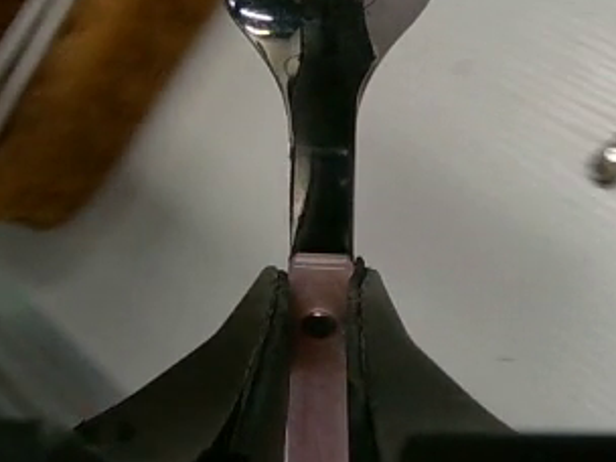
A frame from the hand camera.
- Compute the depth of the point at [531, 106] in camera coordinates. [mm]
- 309 mm.
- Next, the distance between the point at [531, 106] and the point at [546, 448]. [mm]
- 293 mm.
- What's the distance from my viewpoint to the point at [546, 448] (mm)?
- 33 mm.
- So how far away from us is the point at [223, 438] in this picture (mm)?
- 75 mm.
